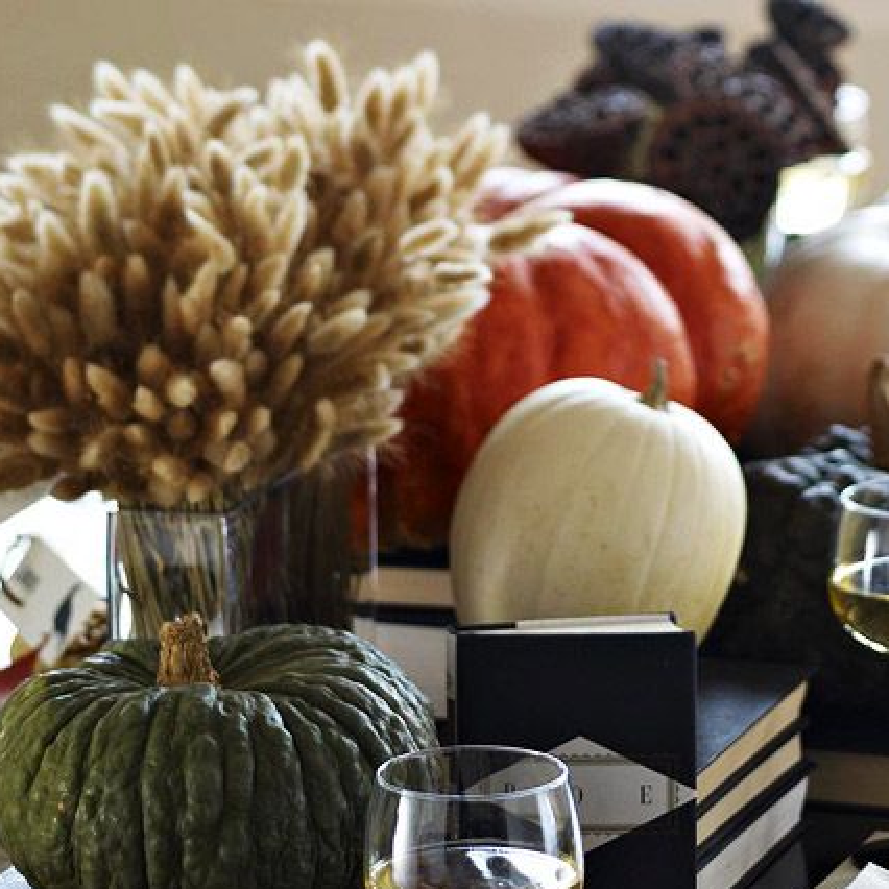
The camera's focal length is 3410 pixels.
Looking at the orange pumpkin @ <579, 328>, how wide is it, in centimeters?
About 28.3 centimeters across.
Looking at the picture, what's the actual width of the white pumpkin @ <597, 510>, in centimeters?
About 17.4 centimeters across.
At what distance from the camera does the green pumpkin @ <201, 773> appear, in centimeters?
166.9 centimeters, roughly.
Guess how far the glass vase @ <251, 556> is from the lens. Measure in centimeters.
About 203.2 centimeters.
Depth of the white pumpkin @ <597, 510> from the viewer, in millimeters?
It's roughly 2001 millimeters from the lens.
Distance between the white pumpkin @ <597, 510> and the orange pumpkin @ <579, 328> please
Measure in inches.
Somewhere around 13.3 inches.
